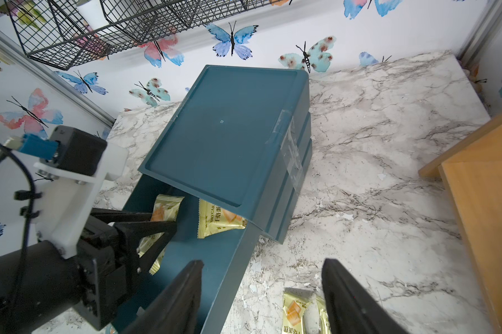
Distance from the fingertips to the teal drawer located at (x=234, y=260): 11.7 cm.
